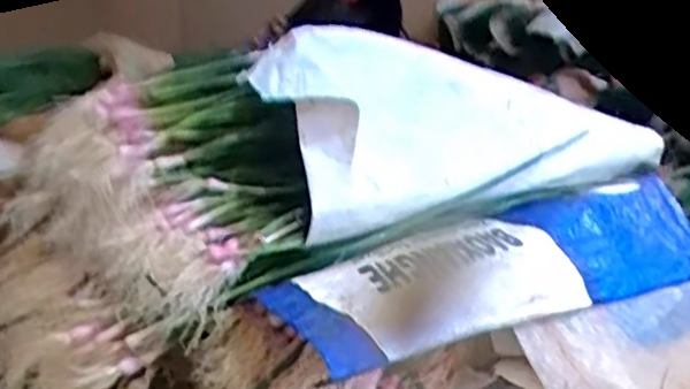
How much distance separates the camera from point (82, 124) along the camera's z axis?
27.12 inches

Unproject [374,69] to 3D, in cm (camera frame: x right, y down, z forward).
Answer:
(2.7, -11.5, 66.1)

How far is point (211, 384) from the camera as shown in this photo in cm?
61.7

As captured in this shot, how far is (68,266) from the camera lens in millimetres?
707

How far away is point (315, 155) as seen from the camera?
0.63 meters

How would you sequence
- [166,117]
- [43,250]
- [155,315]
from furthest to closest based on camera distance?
[43,250] → [166,117] → [155,315]

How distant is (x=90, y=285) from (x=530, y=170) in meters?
0.45

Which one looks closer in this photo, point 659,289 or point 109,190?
point 109,190

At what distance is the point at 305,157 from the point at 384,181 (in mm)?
78

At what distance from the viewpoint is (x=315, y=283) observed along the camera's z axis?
0.58m

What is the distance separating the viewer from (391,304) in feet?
1.88

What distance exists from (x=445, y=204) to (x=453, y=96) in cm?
10.9

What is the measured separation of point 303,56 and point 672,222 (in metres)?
0.46

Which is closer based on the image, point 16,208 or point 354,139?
point 354,139

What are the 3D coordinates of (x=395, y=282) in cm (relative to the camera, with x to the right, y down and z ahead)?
(4.2, 7.4, 60.8)

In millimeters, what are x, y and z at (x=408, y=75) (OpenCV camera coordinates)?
(61, -114, 691)

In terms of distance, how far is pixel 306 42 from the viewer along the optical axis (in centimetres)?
62.3

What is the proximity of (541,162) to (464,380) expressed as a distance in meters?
0.25

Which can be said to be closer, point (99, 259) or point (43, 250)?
point (99, 259)

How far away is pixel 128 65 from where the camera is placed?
5.495 ft

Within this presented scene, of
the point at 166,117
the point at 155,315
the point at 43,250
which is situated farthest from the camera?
the point at 43,250

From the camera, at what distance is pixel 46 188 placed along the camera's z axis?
29.73 inches

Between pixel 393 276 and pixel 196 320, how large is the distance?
0.17 meters
